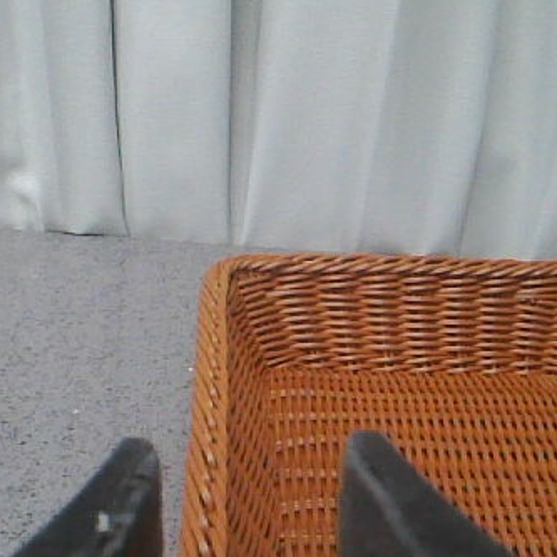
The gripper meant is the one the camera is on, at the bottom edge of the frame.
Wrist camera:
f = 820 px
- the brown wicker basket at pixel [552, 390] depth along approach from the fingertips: 11.9 inches.
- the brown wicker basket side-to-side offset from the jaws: Right 6.6 inches.
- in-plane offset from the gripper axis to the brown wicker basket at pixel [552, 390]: Right 6.6 inches, down 5.2 inches.
